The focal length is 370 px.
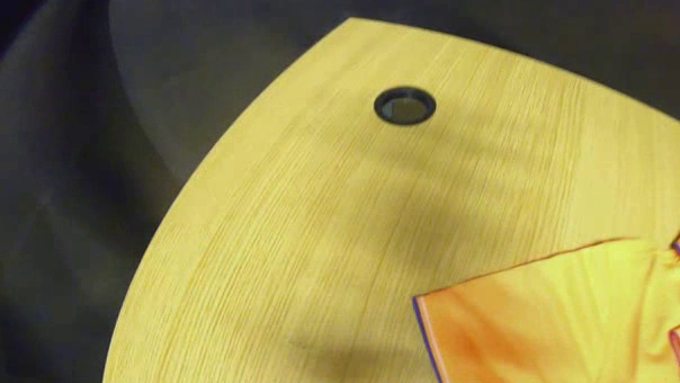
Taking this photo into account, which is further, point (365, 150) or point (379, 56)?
point (379, 56)

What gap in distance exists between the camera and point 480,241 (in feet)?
0.790

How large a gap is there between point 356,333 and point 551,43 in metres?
0.362

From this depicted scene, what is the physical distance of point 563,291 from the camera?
0.207m

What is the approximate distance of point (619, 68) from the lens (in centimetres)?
27.7

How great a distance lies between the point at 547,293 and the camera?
208 millimetres

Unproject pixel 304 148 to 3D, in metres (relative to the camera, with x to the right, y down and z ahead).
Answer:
(-0.033, -0.042, 0.314)

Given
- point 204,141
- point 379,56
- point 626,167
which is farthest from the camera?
point 204,141

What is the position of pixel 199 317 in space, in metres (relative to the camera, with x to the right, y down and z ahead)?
(-0.114, 0.096, 0.246)

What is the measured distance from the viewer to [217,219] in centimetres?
28.9

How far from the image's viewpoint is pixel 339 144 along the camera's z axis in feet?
1.016

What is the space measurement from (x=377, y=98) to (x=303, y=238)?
16.4cm

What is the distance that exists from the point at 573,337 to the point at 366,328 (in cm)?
14.4

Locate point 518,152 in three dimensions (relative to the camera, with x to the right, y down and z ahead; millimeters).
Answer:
(148, -42, 280)

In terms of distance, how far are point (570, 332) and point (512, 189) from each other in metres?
0.135

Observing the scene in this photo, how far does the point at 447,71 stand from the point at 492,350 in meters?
0.304

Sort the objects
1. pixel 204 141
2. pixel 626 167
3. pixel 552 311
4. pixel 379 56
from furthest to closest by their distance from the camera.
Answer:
pixel 204 141 > pixel 379 56 > pixel 626 167 > pixel 552 311

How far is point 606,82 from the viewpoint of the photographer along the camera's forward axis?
308mm

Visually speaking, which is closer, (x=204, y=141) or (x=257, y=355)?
(x=257, y=355)

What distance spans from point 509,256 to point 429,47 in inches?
11.04

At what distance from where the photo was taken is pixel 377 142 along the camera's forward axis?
0.305 m

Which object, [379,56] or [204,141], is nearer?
[379,56]

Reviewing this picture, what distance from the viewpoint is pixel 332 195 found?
28.2 cm
